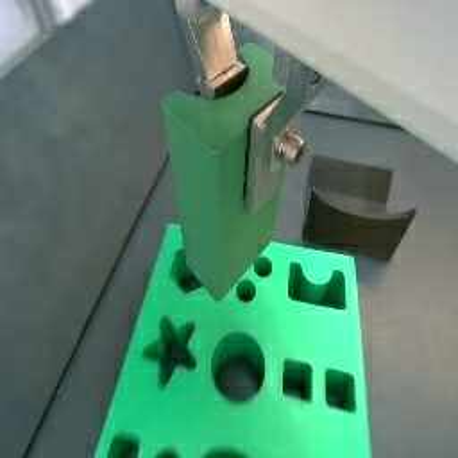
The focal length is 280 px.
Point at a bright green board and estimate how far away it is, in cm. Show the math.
Location: (296, 319)
Opposite edges: (133, 341), (360, 341)
Span in the image = 360 − 133 = 227 px
Real span ≈ 23.0 cm
Distance from the camera = focal length × real span / span in the image = 280 × 23.0 / 227 = 28.4 cm
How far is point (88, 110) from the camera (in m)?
0.36
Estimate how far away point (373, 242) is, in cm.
36.7
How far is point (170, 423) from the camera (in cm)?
24.9
